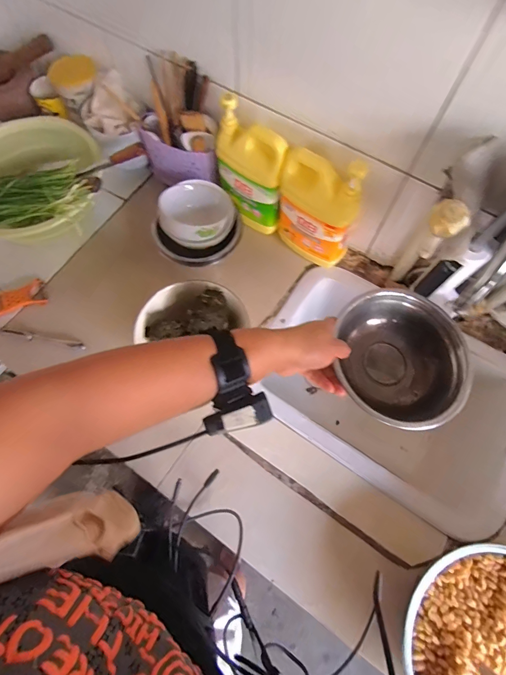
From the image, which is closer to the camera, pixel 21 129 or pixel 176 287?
pixel 176 287

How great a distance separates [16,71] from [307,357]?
38.18 inches

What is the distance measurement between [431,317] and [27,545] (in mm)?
477

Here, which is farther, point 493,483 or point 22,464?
point 493,483

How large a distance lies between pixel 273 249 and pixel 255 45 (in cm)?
33.6

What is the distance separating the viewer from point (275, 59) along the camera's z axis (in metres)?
0.531

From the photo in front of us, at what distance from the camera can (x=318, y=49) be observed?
20.40 inches

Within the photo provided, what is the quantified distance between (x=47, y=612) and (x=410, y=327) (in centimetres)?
46.6

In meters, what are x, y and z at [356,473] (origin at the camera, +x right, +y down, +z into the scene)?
(0.184, 0.241, 0.600)

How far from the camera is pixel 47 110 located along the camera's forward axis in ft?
2.647

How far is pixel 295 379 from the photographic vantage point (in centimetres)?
77.7

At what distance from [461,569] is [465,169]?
0.530 meters

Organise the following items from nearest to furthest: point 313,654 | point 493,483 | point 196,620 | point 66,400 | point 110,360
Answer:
point 66,400
point 110,360
point 196,620
point 493,483
point 313,654

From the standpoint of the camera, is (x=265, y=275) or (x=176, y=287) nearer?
(x=176, y=287)

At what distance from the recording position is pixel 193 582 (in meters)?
0.474

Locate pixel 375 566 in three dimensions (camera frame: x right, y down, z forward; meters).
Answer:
(0.198, 0.371, 0.549)

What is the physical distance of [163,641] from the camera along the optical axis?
25.7cm

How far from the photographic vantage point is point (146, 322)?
602 millimetres

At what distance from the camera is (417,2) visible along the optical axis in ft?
1.512

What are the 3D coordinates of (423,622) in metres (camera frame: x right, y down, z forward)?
(0.229, 0.381, 0.455)

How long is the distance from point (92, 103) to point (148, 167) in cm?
15.5

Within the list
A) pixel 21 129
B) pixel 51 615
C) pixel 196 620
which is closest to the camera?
pixel 51 615

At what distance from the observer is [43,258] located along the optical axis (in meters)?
0.766
